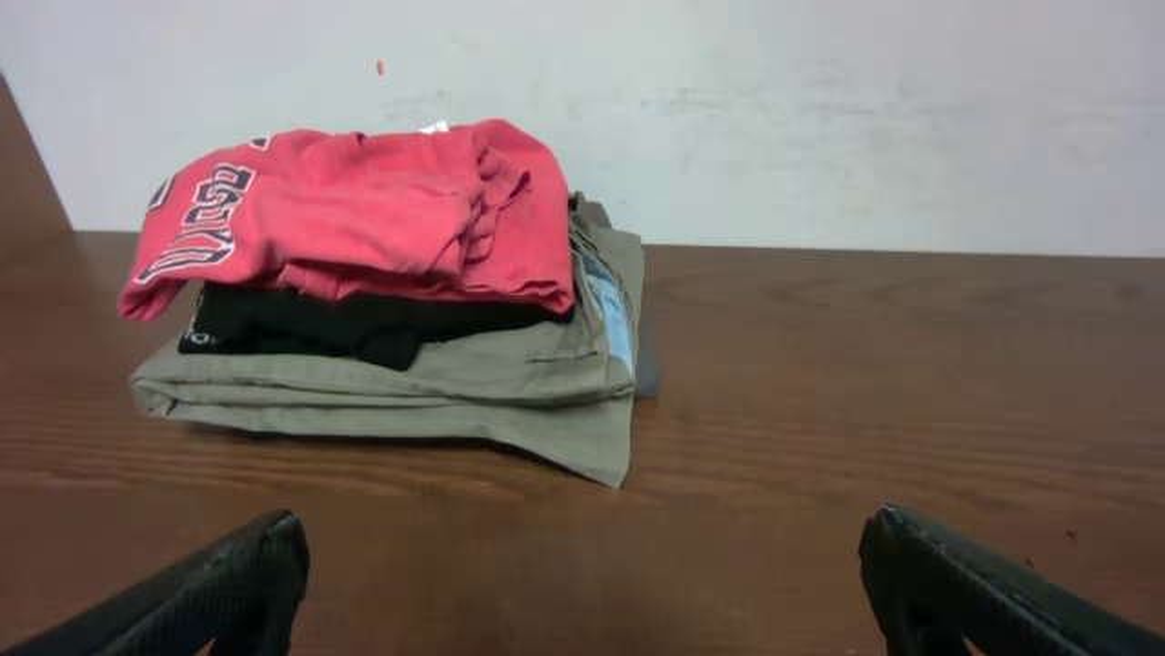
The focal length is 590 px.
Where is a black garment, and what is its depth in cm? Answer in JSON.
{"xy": [370, 327], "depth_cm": 33.4}
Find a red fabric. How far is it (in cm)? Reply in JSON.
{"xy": [419, 215], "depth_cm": 33.5}
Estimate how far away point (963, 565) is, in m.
0.07
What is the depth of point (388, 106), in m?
0.55
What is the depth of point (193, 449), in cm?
34.4
